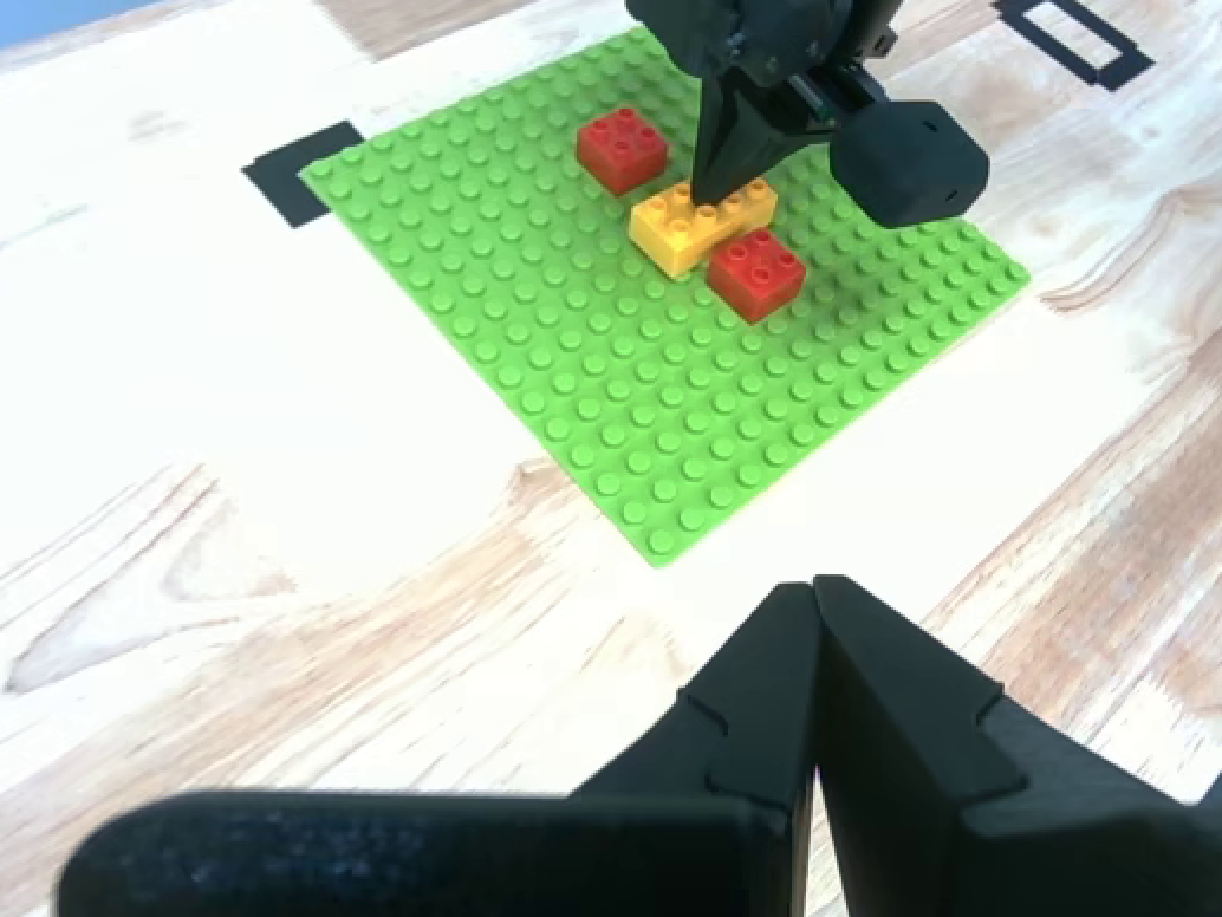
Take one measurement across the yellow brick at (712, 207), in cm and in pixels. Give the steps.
True size ≈ 6.7 cm
Endpoints: (642, 250), (760, 179)
Size in pixels = √((760 − 642)² + (250 − 179)²) = 138 px
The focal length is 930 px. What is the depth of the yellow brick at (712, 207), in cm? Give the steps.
Depth = focal length × true size ÷ size in pixels = 930 × 6.7 ÷ 138 = 45.2 cm
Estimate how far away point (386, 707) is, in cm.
31.4
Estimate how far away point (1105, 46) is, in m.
0.599
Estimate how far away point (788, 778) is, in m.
0.061
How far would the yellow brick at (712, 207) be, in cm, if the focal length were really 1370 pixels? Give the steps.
Depth = focal length × true size ÷ size in pixels = 1370 × 6.7 ÷ 138 = 66.5 cm
